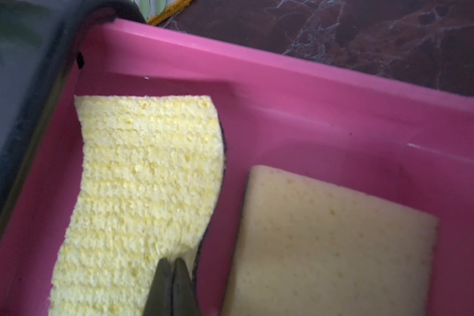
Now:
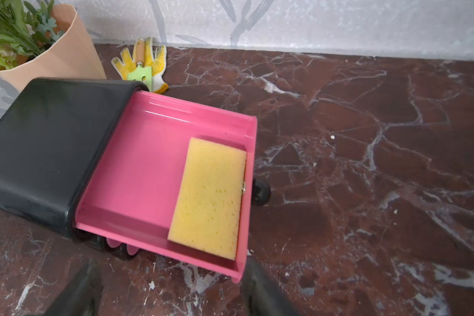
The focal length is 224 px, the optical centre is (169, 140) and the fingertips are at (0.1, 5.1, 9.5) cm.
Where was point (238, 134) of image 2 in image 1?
[386, 139]
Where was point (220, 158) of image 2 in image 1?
[350, 239]
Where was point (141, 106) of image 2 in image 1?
[120, 62]
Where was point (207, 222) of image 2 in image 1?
out of view
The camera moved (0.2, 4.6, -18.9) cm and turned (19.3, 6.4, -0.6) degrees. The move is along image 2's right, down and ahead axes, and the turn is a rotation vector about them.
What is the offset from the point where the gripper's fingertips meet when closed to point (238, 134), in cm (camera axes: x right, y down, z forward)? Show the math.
In image 1: (386, 139)
Lens distortion: small
Without the rotation = (386, 139) rotated by (-19.3, -6.4, 0.6) degrees = (352, 216)
Parallax in x = 352 - 238 = 114 px
Pixels from centre = 352 - 169 = 183 px
Depth = (focal length * move right - pixels from centre * move ahead) / parallax = (224 * 0.2 - 183 * (-18.9)) / 114 = (44.8 - (-3458.7)) / 114 = 3503.5 / 114 = 30.7 cm
Right of the camera = (x - centre x) * depth / focal length = (238 - 169) * 30.7 / 224 = 9.5 cm
Down from the camera = (y - centre y) * depth / focal length = (134 - 140) * 30.7 / 224 = -0.8 cm
Offset = (right, down, depth) - fingertips = (9.5, -0.8, 30.7) - (0.1, 5.1, 9.5) = (9.4, -5.9, 21.2) cm
Is that point where the fingertips would close? no
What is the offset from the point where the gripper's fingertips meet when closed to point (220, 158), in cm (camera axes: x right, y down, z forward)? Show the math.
In image 1: (350, 239)
Lens distortion: small
Without the rotation = (350, 239) rotated by (-19.3, -6.4, 0.6) degrees = (346, 336)
Parallax in y = 336 - 158 = 178 px
Pixels from centre = 336 - 140 = 196 px
Depth = (focal length * move down - pixels from centre * move ahead) / parallax = (224 * 4.6 - 196 * (-18.9)) / 178 = (1030.4 - (-3704.4)) / 178 = 4734.8 / 178 = 26.6 cm
Right of the camera = (x - centre x) * depth / focal length = (220 - 169) * 26.6 / 224 = 6.1 cm
Down from the camera = (y - centre y) * depth / focal length = (158 - 140) * 26.6 / 224 = 2.1 cm
Offset = (right, down, depth) - fingertips = (6.1, 2.1, 26.6) - (0.1, 5.1, 9.5) = (6.0, -3.0, 17.1) cm
Is that point where the fingertips would close? no
